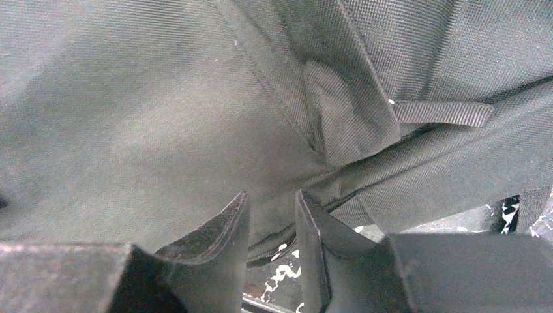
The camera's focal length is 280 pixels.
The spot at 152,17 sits 5 inches from the camera.
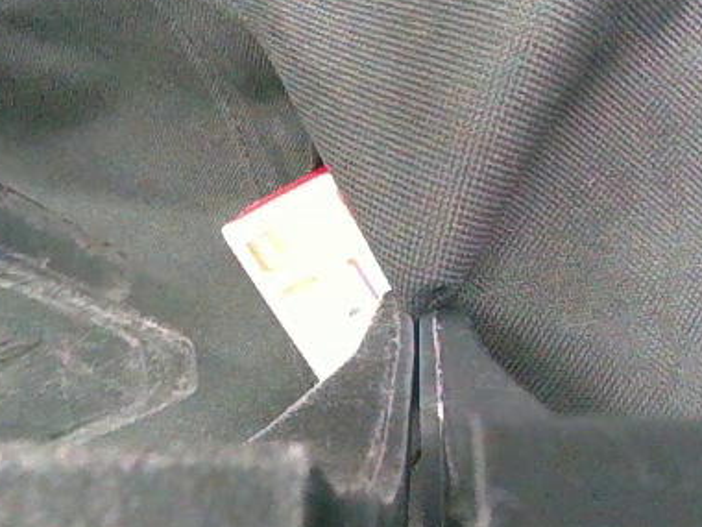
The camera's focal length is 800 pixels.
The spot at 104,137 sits 10 inches from the camera.
